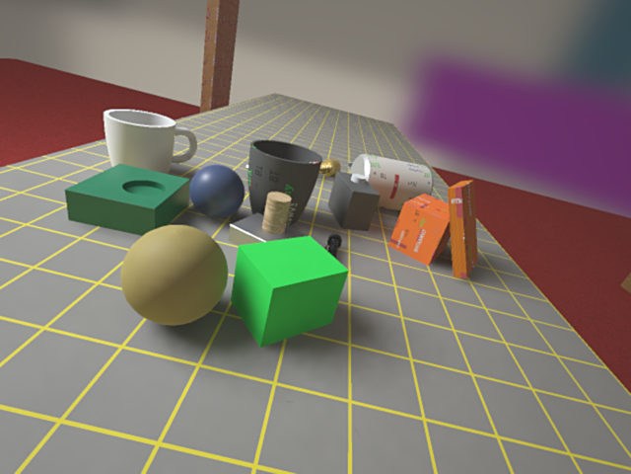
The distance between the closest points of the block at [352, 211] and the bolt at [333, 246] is 2.0 in.
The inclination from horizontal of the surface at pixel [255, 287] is 90 degrees.
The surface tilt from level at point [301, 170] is 89 degrees.
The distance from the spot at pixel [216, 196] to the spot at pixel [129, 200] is 3.0 in.
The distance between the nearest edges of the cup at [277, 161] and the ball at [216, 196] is 0.3 in.
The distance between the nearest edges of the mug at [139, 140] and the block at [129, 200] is 1.4 in.
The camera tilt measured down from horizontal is 27 degrees.
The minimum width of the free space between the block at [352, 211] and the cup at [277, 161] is 1.7 in.
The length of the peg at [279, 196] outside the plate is 1.4 in.
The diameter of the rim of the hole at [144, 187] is 1.5 in.
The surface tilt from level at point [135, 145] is 87 degrees.
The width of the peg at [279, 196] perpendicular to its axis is 0.9 in.
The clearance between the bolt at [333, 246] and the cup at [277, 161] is 1.9 in.
